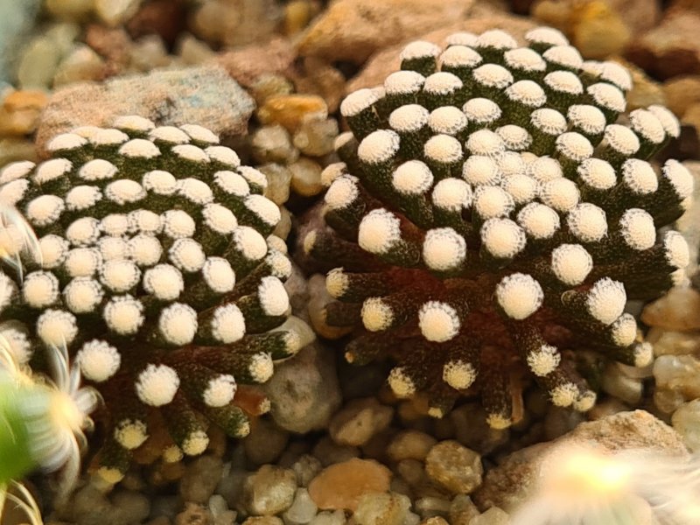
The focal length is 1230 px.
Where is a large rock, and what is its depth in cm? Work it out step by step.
Location: (152, 102)
Edge pixels: (45, 109), (250, 97)
Apparent span = √((250 − 45)² + (109 − 97)²) = 205 px
Real span ≈ 1.6 cm
Distance = focal length × real span / apparent span = 1230 × 1.6 / 205 = 9.6 cm
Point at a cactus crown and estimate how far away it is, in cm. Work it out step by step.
Location: (496, 220)
Edge pixels: (409, 395), (577, 52)
Apparent span = √((577 − 409)² + (395 − 52)²) = 382 px
Real span ≈ 2.6 cm
Distance = focal length × real span / apparent span = 1230 × 2.6 / 382 = 8.4 cm
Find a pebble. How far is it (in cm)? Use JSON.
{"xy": [348, 483], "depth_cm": 8.5}
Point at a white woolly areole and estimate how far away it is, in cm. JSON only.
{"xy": [519, 296], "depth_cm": 7.8}
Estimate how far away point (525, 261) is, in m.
0.08
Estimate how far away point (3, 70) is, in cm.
10.8
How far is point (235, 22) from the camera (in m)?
0.12
